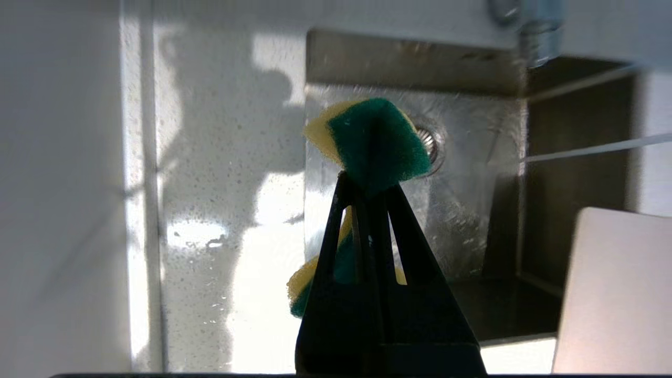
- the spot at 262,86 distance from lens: 31.8 centimeters
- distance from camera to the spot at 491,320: 52.1 centimeters
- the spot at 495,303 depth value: 57.5 centimeters
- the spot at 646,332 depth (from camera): 53.6 centimeters
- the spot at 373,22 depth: 34.9 centimeters
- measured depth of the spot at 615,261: 51.0 centimeters
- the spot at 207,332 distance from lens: 32.5 centimeters
